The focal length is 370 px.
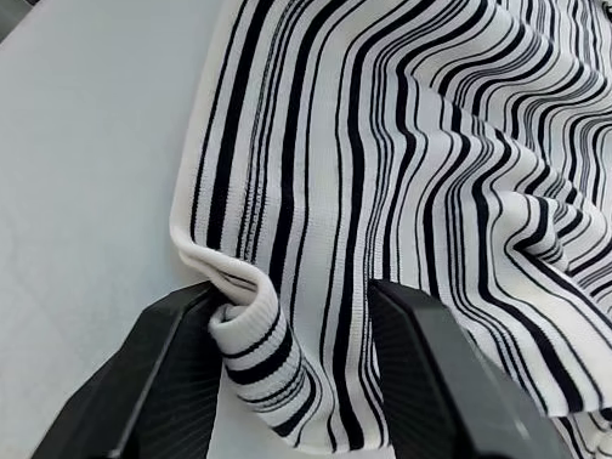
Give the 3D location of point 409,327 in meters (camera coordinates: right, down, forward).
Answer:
(0.019, 0.018, 0.067)

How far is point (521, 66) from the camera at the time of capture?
0.161m

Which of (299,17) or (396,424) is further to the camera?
(299,17)

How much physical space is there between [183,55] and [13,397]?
10.1 centimetres

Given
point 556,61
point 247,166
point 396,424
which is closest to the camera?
point 396,424

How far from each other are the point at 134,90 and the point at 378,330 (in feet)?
0.313

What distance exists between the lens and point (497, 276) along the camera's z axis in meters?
0.133

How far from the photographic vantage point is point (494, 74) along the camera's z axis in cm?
15.9

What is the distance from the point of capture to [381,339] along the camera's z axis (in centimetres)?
7.9

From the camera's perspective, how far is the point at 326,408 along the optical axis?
0.310 feet

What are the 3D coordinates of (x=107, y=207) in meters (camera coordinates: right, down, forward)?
(-0.054, -0.006, 0.101)

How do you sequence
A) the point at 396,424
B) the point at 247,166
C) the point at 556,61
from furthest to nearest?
the point at 556,61 → the point at 247,166 → the point at 396,424

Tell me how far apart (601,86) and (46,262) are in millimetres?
235

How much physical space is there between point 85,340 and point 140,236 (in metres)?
0.030

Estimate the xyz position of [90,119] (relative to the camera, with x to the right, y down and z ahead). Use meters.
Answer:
(-0.060, -0.030, 0.106)

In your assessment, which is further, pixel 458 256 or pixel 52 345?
pixel 458 256

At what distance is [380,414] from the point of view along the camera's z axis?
99 mm

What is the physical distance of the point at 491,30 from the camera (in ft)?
0.500

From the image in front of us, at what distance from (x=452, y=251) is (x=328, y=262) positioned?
5.0cm

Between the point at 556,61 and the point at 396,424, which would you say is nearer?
the point at 396,424

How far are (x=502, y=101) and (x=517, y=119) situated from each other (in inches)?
0.47

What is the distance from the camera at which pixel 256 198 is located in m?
0.103

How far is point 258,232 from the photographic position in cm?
10.2
